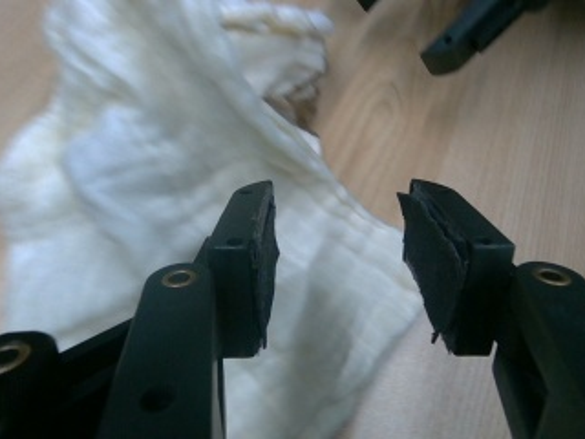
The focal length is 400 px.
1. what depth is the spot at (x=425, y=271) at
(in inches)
4 inches.
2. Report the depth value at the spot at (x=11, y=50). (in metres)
0.18 metres.
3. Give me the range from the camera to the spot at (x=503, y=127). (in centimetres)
19 centimetres.
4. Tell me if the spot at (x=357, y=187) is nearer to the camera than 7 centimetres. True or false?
False.
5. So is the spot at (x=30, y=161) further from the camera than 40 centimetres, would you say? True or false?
False.
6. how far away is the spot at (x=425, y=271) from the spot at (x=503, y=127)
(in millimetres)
136 millimetres.
